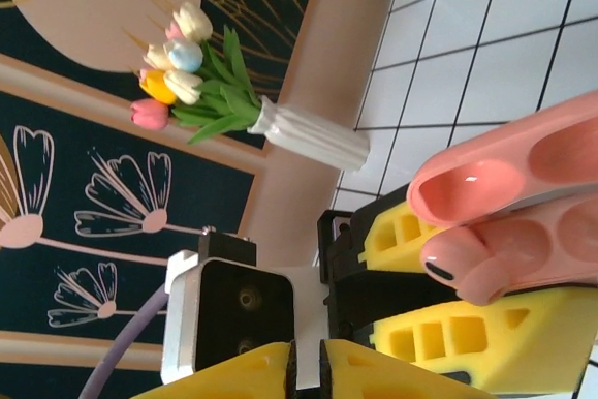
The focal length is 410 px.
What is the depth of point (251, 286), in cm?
14.4
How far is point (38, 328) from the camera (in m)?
0.566
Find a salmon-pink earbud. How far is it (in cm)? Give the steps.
Pixel: (457, 258)
Opposite edges: (434, 237), (495, 298)
Apparent size = √((495 - 434)² + (298 - 237)²) = 86 px
Physical size ≈ 2.1 cm
Depth = focal length · physical size / apparent size = 410 · 2.1 / 86 = 10.0 cm
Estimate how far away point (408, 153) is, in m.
0.548
